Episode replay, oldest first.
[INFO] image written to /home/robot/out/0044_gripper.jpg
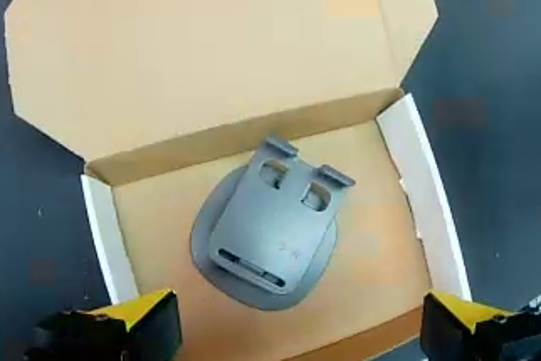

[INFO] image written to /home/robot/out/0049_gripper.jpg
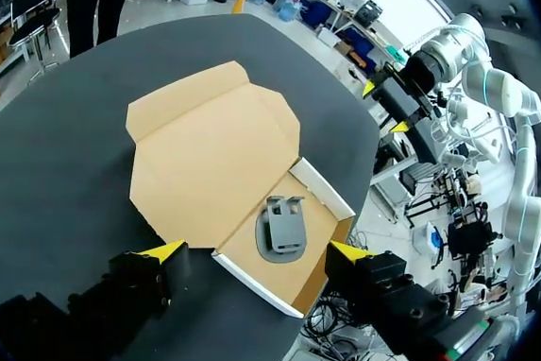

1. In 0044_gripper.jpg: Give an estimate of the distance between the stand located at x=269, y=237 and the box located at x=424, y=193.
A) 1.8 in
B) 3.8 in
B)
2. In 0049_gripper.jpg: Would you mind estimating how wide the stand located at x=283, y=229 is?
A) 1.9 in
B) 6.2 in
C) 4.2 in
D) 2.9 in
D)
